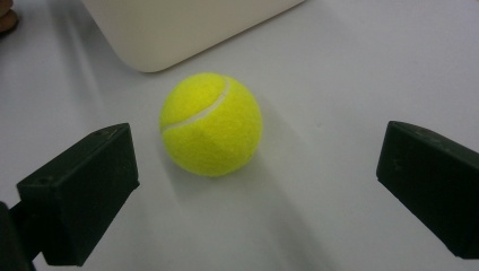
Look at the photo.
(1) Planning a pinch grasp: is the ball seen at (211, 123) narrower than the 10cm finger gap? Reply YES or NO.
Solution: YES
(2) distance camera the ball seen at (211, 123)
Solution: Around 13.3cm
